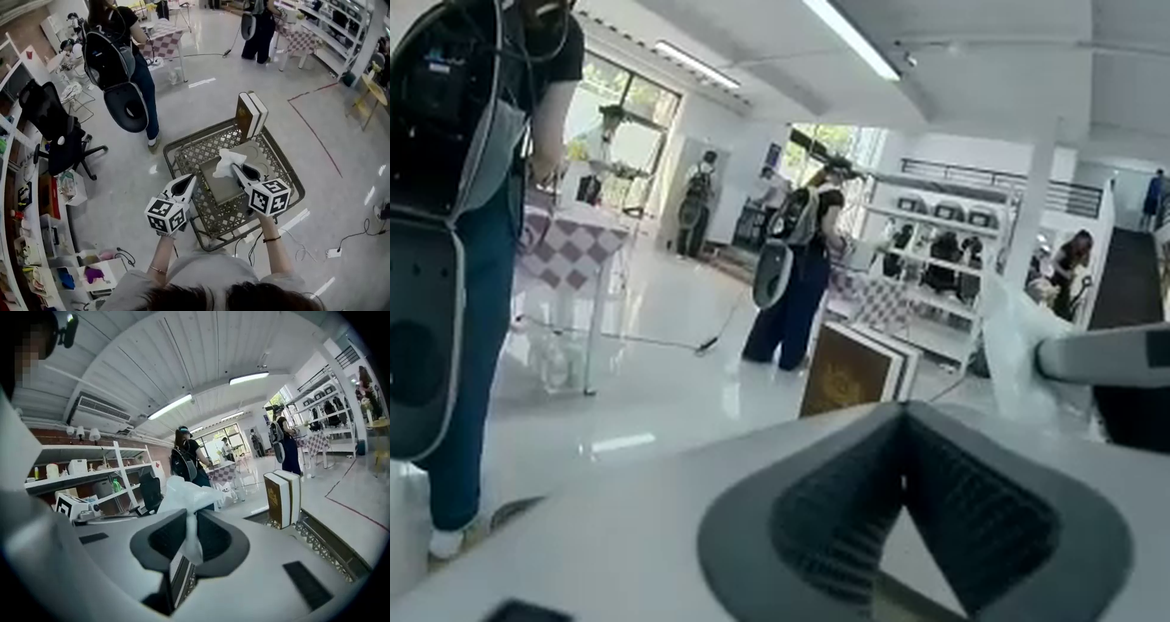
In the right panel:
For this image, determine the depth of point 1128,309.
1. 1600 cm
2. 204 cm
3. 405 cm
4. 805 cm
3
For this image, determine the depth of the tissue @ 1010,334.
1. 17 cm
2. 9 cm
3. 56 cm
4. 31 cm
1
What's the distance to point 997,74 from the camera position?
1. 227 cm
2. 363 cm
1
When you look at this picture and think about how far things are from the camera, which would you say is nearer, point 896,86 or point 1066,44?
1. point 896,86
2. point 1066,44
2
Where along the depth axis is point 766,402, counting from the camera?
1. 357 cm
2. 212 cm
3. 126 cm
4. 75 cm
2
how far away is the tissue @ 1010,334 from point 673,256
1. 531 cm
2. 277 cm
1
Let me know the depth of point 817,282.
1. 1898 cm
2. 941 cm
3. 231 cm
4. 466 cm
3
